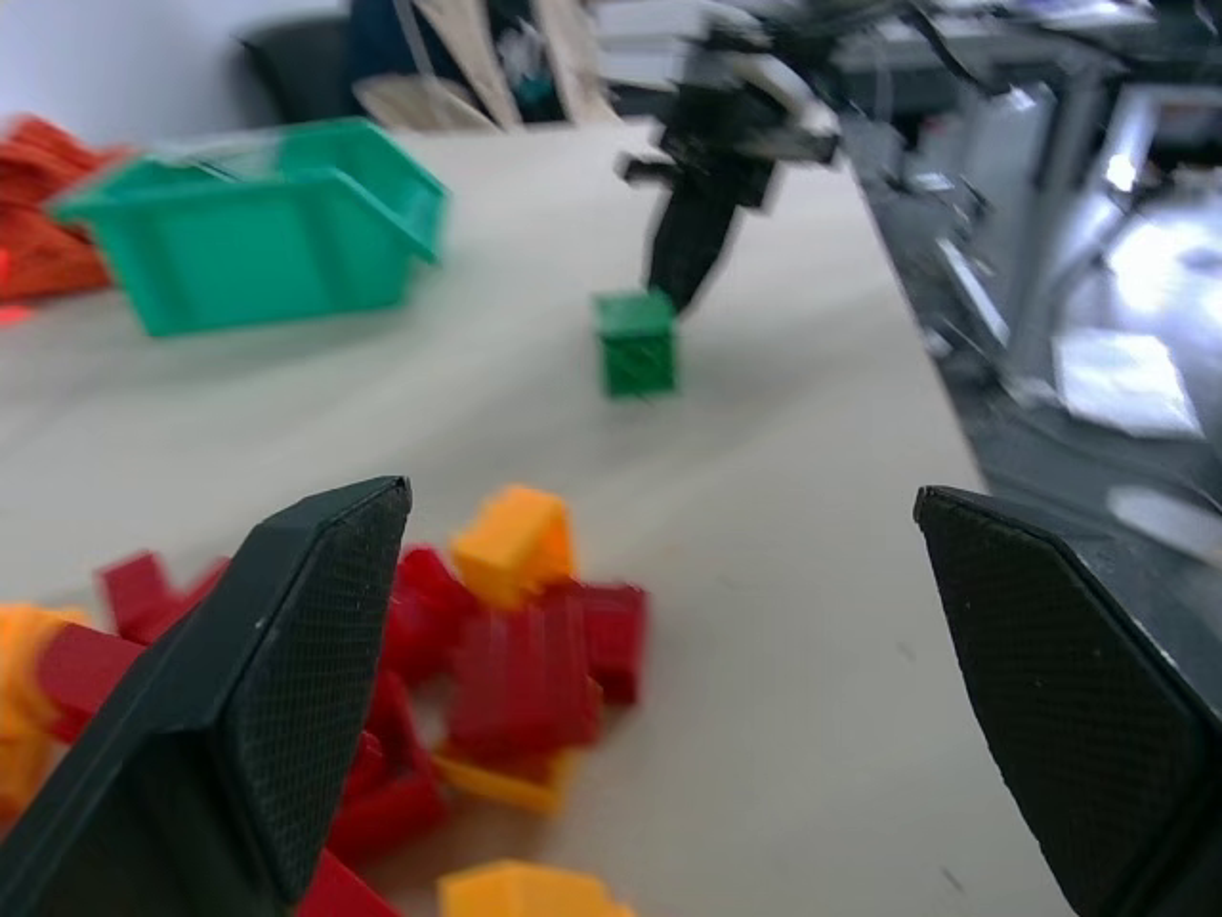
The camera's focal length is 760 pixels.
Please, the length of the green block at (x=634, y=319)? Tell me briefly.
Around 4.6 cm, longest side.

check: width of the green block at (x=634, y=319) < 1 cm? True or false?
False.

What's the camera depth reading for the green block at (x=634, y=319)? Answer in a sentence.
I'd estimate 31.1 cm.

